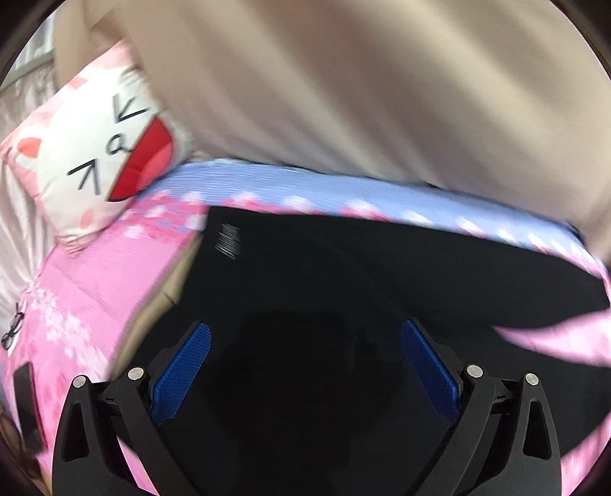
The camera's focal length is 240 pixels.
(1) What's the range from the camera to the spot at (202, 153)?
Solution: 46.6 cm
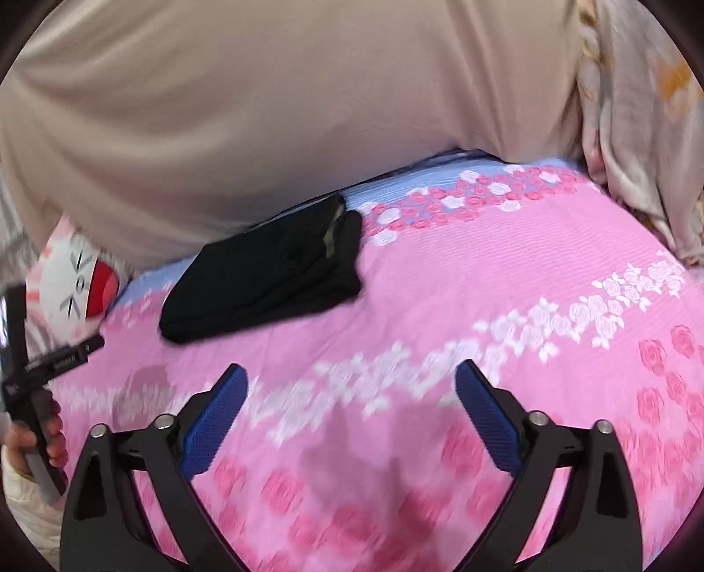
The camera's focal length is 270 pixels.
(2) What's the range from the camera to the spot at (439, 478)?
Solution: 13.6 cm
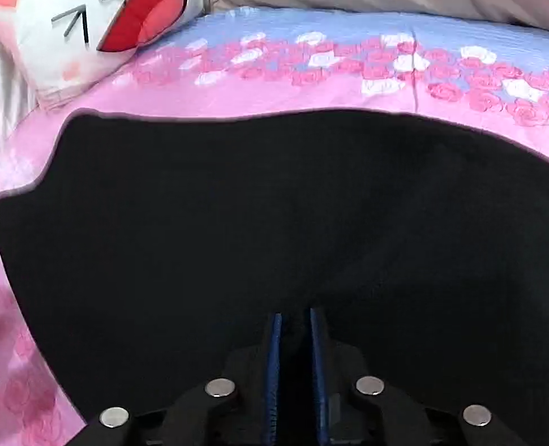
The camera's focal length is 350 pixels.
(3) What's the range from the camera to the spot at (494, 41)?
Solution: 27.8 cm
